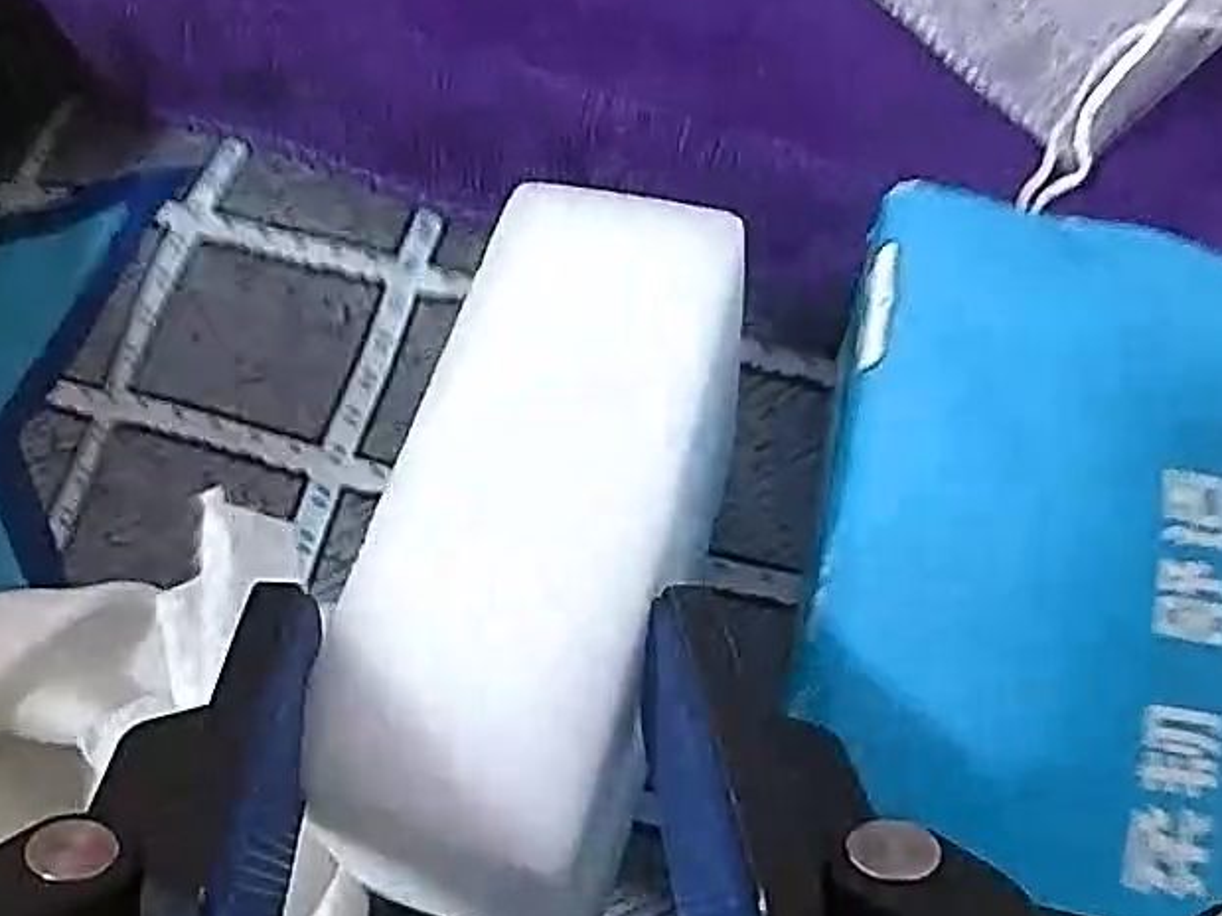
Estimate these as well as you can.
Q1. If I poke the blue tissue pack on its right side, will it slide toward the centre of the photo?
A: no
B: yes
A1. B

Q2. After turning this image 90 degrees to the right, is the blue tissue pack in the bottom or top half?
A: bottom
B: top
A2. A

